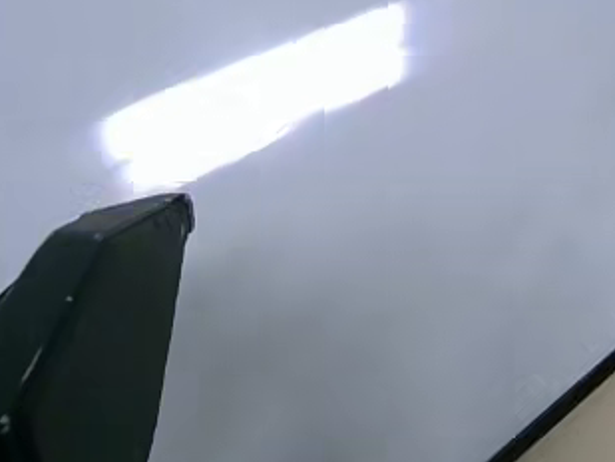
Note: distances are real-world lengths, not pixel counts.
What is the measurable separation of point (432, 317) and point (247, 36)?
8.3 centimetres

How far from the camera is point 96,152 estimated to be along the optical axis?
6.65 inches

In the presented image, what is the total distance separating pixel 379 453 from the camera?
0.595ft

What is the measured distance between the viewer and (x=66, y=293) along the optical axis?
7.1cm

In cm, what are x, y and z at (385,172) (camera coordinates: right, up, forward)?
(2.0, 1.5, 19.9)

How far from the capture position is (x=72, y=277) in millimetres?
73

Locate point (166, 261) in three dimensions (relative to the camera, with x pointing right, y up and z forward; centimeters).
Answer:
(-1.7, -0.4, 9.9)

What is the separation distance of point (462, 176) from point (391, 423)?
67mm

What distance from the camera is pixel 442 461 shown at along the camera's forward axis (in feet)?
0.625

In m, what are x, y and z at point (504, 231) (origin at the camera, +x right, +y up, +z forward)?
(0.054, 0.000, 0.212)

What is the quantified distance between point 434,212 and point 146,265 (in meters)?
0.125

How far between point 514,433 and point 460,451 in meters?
0.018

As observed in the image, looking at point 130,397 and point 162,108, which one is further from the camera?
point 162,108

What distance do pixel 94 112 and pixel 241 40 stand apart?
4.0cm

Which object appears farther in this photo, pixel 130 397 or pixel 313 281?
pixel 313 281

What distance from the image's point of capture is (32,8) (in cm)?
16.9

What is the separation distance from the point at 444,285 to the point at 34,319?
0.144m

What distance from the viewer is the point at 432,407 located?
192mm

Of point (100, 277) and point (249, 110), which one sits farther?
point (249, 110)

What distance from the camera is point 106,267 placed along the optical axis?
77 millimetres

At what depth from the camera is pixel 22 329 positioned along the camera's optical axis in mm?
68
